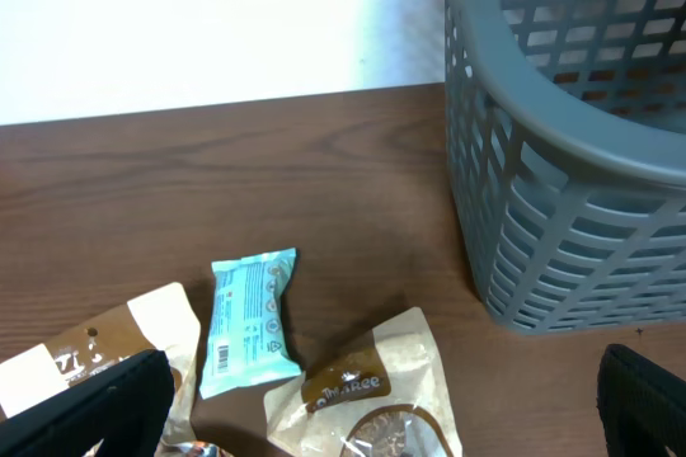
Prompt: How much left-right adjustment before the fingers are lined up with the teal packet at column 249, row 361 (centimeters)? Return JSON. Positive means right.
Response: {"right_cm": -9.7}

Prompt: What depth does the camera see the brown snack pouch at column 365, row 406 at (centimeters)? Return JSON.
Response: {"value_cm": 30.4}

